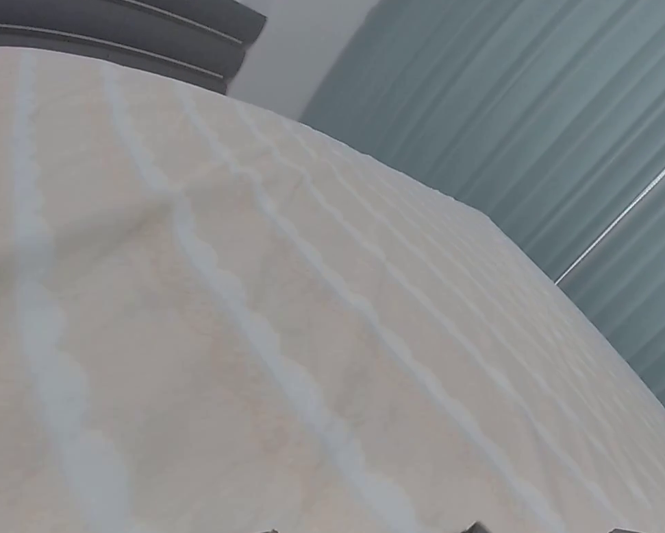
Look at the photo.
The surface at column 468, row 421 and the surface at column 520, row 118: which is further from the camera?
the surface at column 520, row 118
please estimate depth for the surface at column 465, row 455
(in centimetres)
14.6 cm
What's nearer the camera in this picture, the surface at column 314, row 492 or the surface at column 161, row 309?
the surface at column 314, row 492
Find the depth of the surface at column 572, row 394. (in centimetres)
29.1 cm
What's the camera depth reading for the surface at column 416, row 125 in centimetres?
172.2 cm
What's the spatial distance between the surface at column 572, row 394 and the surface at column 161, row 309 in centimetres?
36.3 cm
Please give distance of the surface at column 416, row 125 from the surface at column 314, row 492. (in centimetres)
183.6 cm
